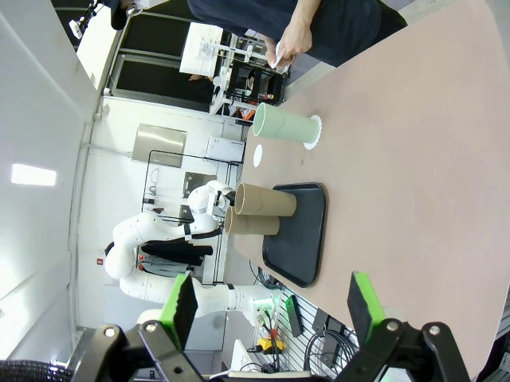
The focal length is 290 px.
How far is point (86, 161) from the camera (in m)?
3.98
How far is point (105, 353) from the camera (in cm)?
7.5
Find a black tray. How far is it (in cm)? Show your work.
Location: (291, 252)
Edge pixels: (288, 280), (299, 184)
Apparent size = √((299 - 288)² + (280 - 184)²) = 97 px
Actual size ≈ 26.7 cm
Distance = focal length · actual size / apparent size = 290 · 26.7 / 97 = 79.8 cm
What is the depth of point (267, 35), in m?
0.82
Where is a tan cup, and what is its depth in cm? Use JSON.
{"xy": [253, 199], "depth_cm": 74.0}
